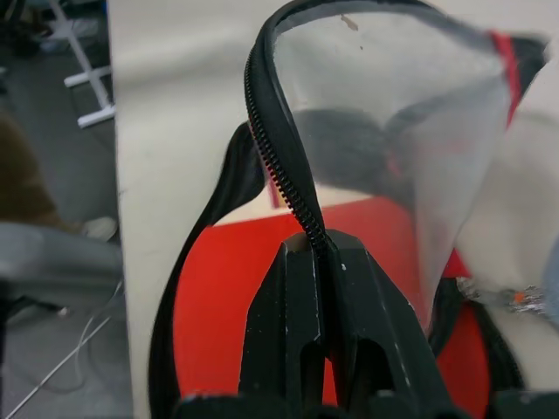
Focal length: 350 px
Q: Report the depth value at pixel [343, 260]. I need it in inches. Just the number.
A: 2.9
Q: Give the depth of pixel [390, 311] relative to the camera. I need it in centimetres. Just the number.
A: 6.4
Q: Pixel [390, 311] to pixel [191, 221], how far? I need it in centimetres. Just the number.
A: 18.1
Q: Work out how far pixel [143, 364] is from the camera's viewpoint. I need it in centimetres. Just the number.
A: 17.5
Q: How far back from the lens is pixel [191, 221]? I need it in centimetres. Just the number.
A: 22.8
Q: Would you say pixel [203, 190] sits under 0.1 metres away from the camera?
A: No.
